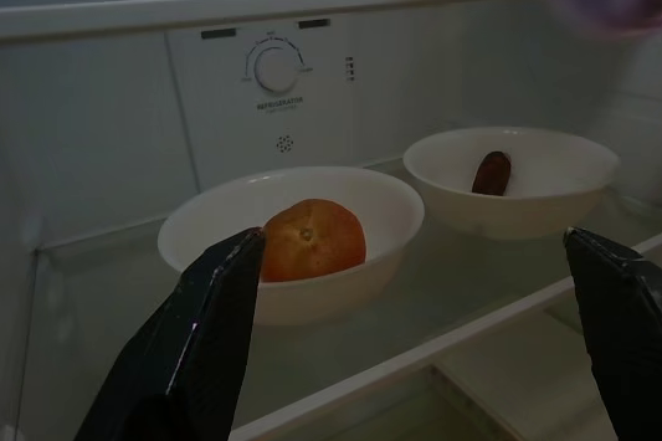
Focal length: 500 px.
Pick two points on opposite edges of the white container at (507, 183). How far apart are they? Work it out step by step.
Real span ≈ 13.1 cm
Endpoints: (417, 183), (607, 183)
Apparent span = 607 - 417 = 190 px
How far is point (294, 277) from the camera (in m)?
0.273
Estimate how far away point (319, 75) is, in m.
0.480
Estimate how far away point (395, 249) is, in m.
0.276
